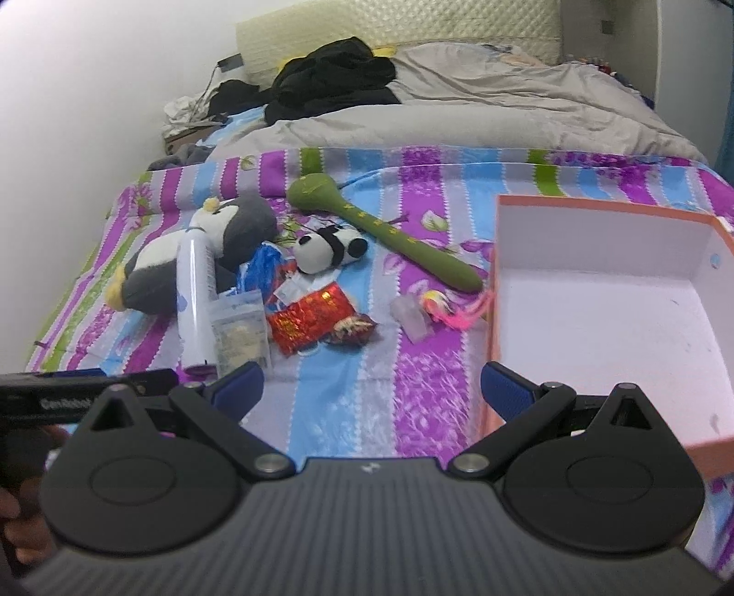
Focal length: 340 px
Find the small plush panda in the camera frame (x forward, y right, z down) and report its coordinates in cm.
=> (48.7, -5.6, -5.9)
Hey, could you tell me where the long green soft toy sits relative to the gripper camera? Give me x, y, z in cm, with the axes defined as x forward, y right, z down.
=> (61.9, -10.7, -17.8)
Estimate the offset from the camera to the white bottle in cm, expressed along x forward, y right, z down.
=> (43.7, -25.1, -3.7)
